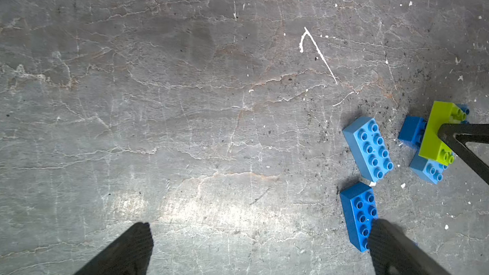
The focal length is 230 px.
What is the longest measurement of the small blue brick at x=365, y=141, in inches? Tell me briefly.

Best guess, 2.7 inches.

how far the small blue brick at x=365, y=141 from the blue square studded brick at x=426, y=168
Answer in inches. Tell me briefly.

Around 4.2 inches.

